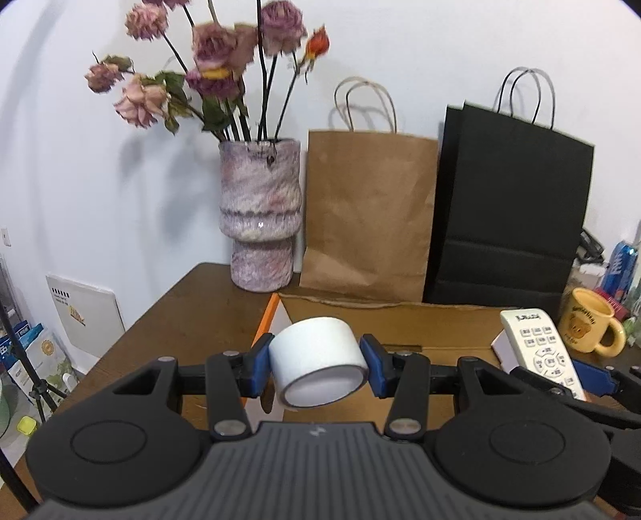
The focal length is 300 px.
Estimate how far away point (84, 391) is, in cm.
25.0
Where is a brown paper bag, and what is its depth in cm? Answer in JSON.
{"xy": [370, 183], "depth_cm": 43.8}
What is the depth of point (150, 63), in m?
0.44
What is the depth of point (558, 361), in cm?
14.8
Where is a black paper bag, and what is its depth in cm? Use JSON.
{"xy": [513, 181], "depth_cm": 35.3}
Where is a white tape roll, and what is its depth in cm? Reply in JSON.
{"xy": [319, 365], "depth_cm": 10.9}
